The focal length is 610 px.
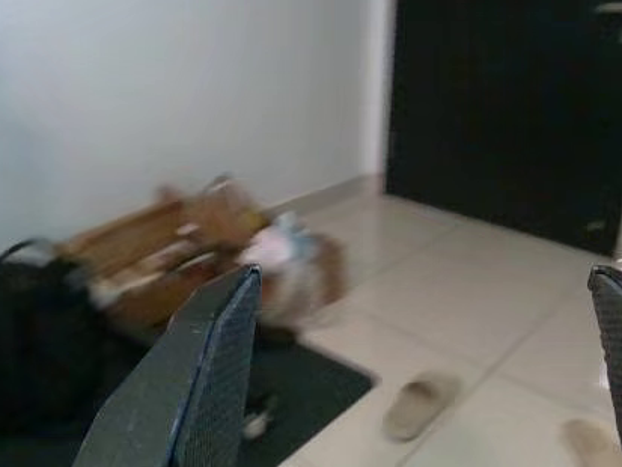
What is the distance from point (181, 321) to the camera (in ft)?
0.303

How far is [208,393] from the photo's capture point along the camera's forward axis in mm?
83

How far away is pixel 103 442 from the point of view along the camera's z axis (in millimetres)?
73

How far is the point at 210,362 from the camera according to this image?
8.4 centimetres

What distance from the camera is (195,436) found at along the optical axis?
7.7 centimetres

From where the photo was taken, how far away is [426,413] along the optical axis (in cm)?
126.1

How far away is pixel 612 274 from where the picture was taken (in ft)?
0.337

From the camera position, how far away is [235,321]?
9.6 cm

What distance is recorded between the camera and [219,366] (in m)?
0.087
